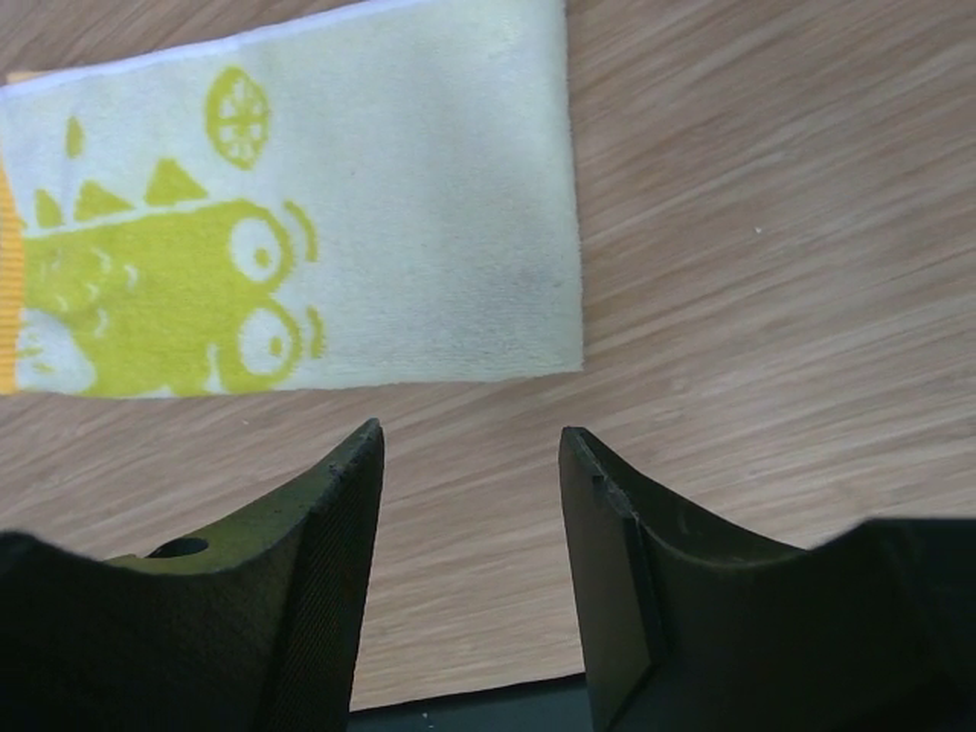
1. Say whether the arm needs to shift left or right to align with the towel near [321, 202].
left
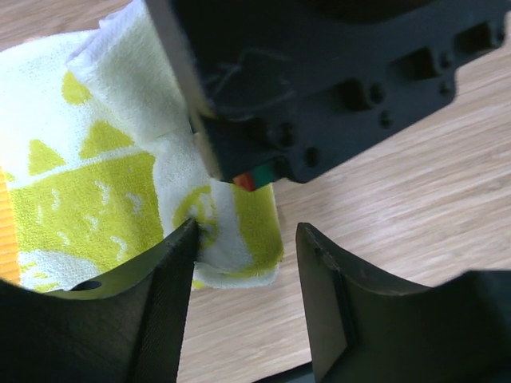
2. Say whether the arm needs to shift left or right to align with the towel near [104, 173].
left
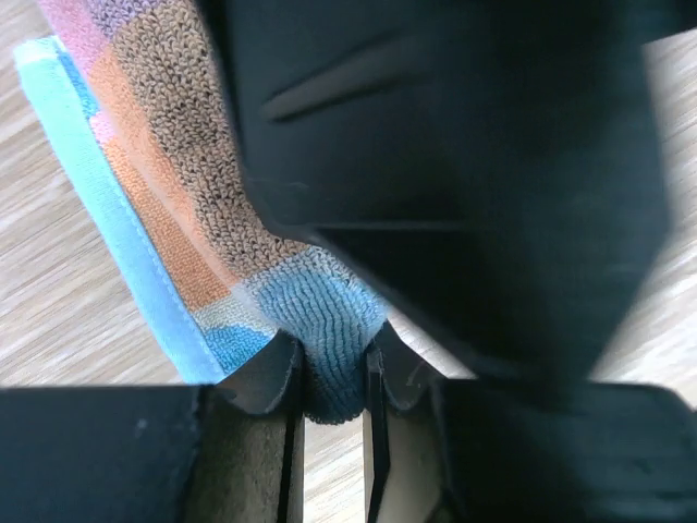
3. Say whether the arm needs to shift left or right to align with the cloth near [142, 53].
left
